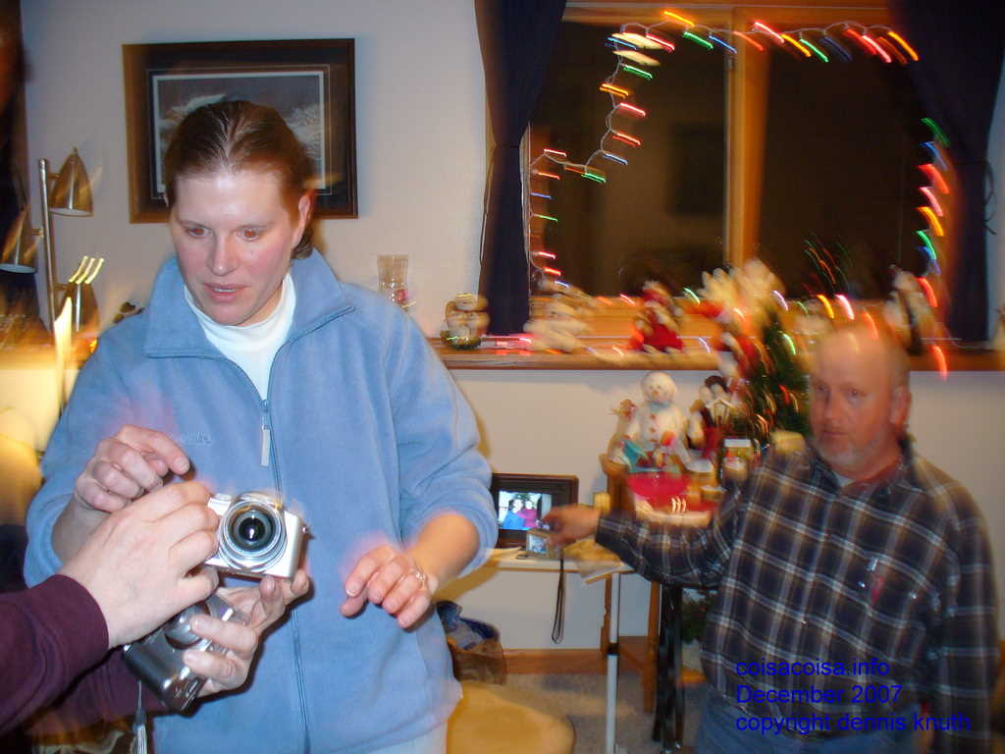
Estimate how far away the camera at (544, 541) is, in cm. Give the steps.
Opposite edges: (524, 549), (562, 549)
Actual size ~ 8.5 cm
Size in pixels = 562 - 524 = 38 px
Focal length ~ 1080 px
Distance from the camera = focal length * actual size / size in pixels = 1080 * 8.5 / 38 = 241.6 cm
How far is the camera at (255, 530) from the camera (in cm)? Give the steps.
Opposite edges: (216, 535), (307, 535)
Actual size ~ 8.2 cm
Size in pixels = 307 - 216 = 91 px
Distance from the camera = focal length * actual size / size in pixels = 1080 * 8.2 / 91 = 97.3 cm
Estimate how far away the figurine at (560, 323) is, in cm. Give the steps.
Opposite edges: (525, 325), (587, 325)
Actual size ~ 19.5 cm
Size in pixels = 587 - 525 = 62 px
Distance from the camera = focal length * actual size / size in pixels = 1080 * 19.5 / 62 = 339.7 cm
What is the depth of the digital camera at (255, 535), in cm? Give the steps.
Opposite edges: (217, 535), (307, 535)
Actual size ~ 8.2 cm
Size in pixels = 307 - 217 = 90 px
Distance from the camera = focal length * actual size / size in pixels = 1080 * 8.2 / 90 = 98.4 cm
